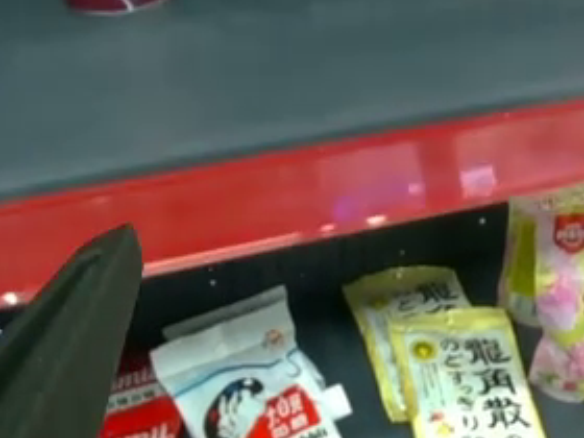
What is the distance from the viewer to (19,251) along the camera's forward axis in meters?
0.28

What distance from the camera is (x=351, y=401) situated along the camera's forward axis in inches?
26.22

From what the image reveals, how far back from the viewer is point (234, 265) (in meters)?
0.73

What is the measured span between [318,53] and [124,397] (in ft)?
1.41

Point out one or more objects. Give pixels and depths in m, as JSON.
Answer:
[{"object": "shelf", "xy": [318, 53], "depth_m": 0.357}]

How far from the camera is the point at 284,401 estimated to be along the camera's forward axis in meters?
0.62

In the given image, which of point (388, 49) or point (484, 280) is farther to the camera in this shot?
point (484, 280)

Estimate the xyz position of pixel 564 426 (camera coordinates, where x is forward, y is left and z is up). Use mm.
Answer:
(631, -265, -202)

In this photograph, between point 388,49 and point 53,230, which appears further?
point 388,49

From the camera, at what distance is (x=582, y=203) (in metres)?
0.63

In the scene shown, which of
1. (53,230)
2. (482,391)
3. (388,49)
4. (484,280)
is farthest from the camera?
(484,280)

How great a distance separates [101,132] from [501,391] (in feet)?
1.58

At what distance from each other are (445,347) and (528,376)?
0.297ft

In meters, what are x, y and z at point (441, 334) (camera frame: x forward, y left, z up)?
(0.693, -0.155, -0.121)

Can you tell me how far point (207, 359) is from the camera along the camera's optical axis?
65.6 cm

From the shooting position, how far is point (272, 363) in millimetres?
652

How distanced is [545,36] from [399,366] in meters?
0.40

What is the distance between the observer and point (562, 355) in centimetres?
62.4
